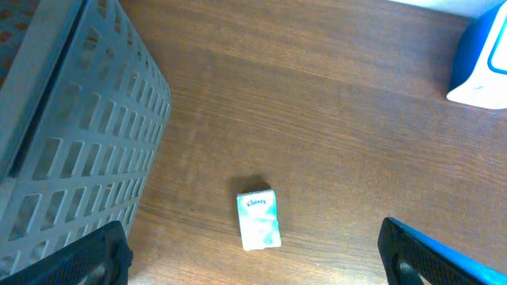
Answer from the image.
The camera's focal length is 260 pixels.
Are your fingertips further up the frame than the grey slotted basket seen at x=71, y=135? No
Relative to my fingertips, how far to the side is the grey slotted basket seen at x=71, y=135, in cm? Left 12.7 centimeters
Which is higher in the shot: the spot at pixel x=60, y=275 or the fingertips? The fingertips
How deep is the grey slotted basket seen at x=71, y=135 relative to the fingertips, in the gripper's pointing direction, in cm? ~9.1 centimeters
